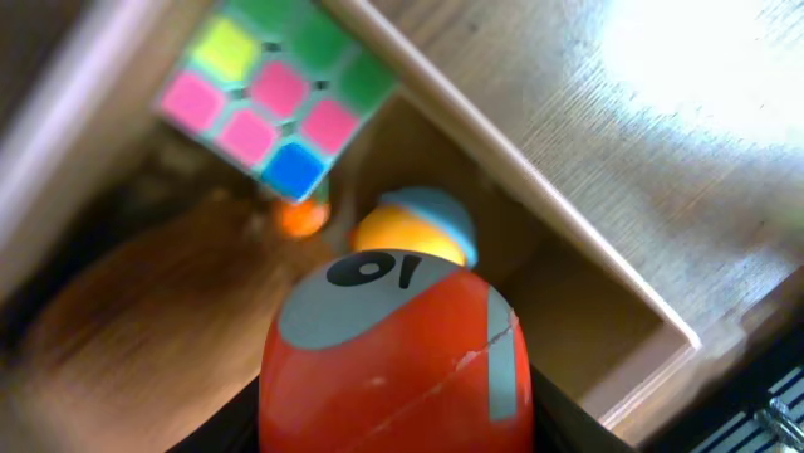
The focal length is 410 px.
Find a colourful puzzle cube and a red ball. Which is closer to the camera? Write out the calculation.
Colourful puzzle cube: pixel (278, 87), depth: about 13.0 cm
Red ball: pixel (395, 375), depth: about 6.2 cm
Comparison: 6.2 < 13.0
Closer to the camera: red ball
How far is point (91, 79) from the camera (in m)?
0.09
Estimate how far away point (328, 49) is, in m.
0.13
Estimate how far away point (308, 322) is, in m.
0.07
